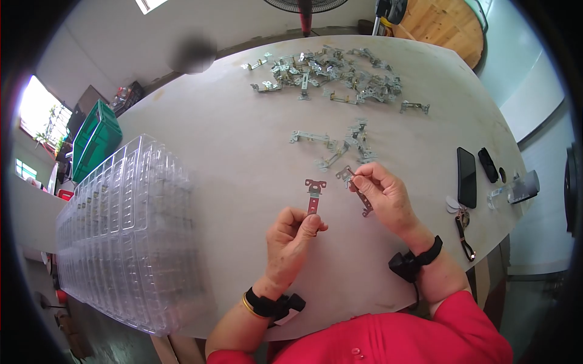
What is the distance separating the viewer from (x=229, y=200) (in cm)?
40.3

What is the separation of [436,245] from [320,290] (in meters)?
0.235

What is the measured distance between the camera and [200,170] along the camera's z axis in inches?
16.99

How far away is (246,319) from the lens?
255 mm

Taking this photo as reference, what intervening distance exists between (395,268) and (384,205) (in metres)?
0.125

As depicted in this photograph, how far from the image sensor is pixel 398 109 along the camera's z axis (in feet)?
1.376

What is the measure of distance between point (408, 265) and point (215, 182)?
0.446m

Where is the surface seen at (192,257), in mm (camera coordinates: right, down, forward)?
(-199, 133, 306)

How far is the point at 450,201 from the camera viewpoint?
34.3cm

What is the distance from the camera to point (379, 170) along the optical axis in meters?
0.282

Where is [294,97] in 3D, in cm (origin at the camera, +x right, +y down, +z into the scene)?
(-0.1, -24.8, 46.3)

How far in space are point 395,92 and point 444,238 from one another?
412 mm

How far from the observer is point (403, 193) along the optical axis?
0.261 metres

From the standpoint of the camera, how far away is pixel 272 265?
10.53 inches

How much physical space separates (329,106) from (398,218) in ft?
1.058

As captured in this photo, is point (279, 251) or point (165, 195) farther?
point (165, 195)

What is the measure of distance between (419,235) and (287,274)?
224 millimetres

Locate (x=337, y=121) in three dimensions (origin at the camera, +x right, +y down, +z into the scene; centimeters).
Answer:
(10.2, -16.1, 42.1)

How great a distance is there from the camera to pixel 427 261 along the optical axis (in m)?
0.255
